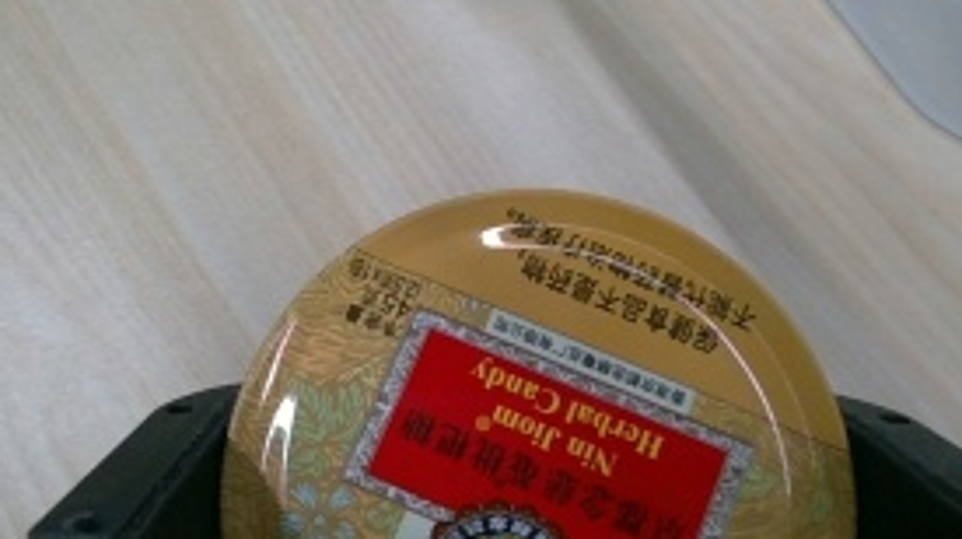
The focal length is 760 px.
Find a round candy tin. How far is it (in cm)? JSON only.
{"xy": [536, 523], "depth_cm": 7.8}
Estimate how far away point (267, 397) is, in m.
0.081
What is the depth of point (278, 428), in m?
0.080
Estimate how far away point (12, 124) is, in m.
0.144
